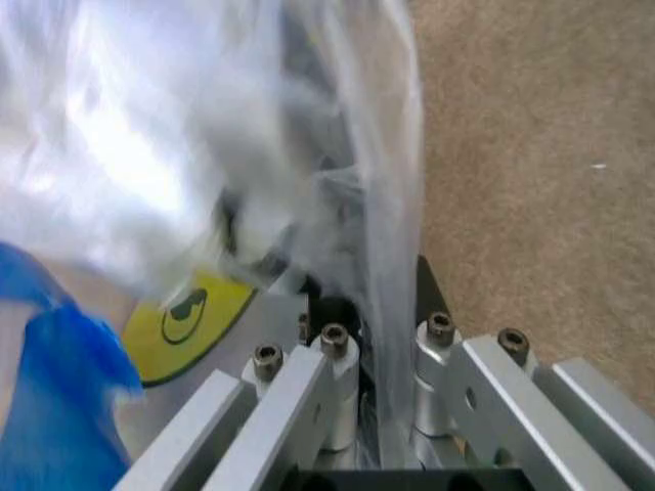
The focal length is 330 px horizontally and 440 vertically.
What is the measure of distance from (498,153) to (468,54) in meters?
0.096

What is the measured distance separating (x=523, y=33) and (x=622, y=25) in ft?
0.266

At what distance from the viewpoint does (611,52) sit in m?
0.311

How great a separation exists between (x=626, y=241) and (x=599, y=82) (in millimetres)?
118

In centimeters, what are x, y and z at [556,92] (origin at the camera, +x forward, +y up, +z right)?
(32.6, 11.6, 23.0)

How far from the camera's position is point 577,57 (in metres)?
0.322

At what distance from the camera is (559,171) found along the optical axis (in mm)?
312

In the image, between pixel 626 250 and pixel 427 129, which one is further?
pixel 427 129

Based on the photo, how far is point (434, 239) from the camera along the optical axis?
352 millimetres

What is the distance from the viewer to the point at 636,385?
26.2 centimetres

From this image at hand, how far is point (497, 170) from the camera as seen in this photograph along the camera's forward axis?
0.336 meters

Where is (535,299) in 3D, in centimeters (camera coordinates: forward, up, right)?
(30.2, -3.4, 19.3)

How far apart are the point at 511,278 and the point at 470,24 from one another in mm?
220

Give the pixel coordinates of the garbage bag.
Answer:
(389,205)

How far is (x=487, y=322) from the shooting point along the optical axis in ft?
1.031

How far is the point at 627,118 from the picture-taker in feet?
0.975

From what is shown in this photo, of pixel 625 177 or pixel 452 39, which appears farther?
pixel 452 39
